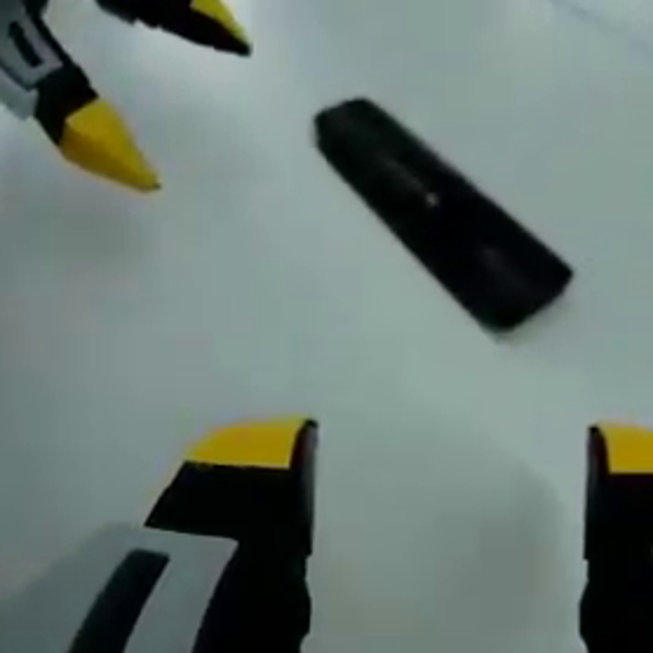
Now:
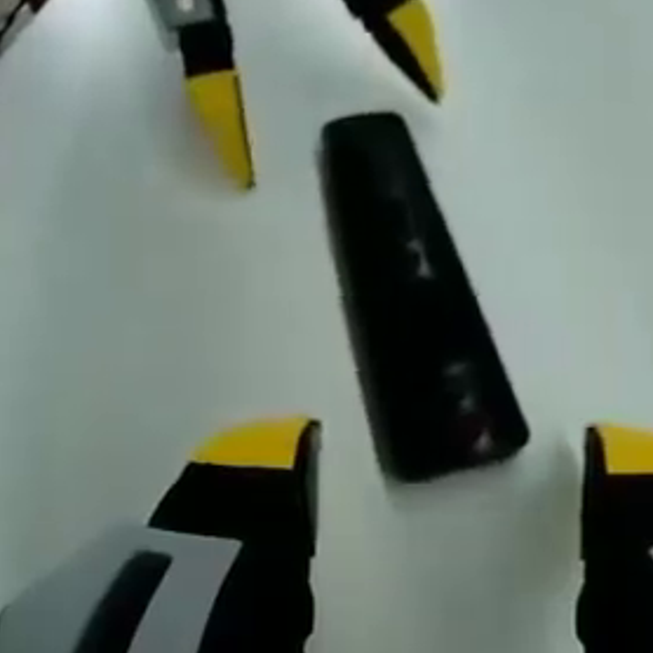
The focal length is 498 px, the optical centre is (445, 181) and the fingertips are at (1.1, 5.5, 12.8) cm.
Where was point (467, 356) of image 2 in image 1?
[492, 244]
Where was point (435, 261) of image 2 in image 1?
[439, 190]
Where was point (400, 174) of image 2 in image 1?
[382, 139]
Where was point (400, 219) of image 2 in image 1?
[399, 168]
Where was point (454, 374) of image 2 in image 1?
[489, 255]
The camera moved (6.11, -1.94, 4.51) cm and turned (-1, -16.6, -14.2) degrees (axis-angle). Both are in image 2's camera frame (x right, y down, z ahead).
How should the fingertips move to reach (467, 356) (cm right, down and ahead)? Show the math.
Match in image 1: (492, 244)
Lens distortion: small
With the camera's turn undone = (492, 244) rotated by (1, 16.6, 14.2) degrees = (627, 268)
Disparity in x = 627 - 467 = 160 px
Pixels from centre = 627 - 445 = 182 px
Depth = (focal length · move right - pixels from centre · move ahead) / disparity = (498 · 6.11 - 182 · 4.51) / 160 = (3042.78 - 820.82) / 160 = 2221.96 / 160 = 13.9 cm
Right of the camera ≈ 0.6 cm
Down from the camera ≈ 5.1 cm
From the fingertips = (right, down, depth) - fingertips = (0.6, 5.1, 13.9) - (1.1, 5.5, 12.8) = (-0.5, -0.4, 1.1) cm
If I closed now, would that point be between the fingertips? maybe
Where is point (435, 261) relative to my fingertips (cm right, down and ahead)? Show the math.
Match in image 1: (439, 190)
Lens distortion: small
With the camera's turn undone = (439, 190) rotated by (1, 16.6, 14.2) degrees = (584, 198)
Disparity in x = 584 - 435 = 149 px
Pixels from centre = 584 - 445 = 139 px
Depth = (focal length · move right - pixels from centre · move ahead) / disparity = (498 · 6.11 - 139 · 4.51) / 149 = (3042.78 - 626.89) / 149 = 2415.89 / 149 = 16.2 cm
Right of the camera = (x - centre x) · depth / focal length = (435 - 445) · 16.2 / 498 = -0.3 cm
Down from the camera = (y - centre y) · depth / focal length = (261 - 181) · 16.2 / 498 = 2.6 cm
From the fingertips = (right, down, depth) - fingertips = (-0.3, 2.6, 16.2) - (1.1, 5.5, 12.8) = (-1.4, -2.9, 3.4) cm
If I closed now, would that point be between the fingertips? no
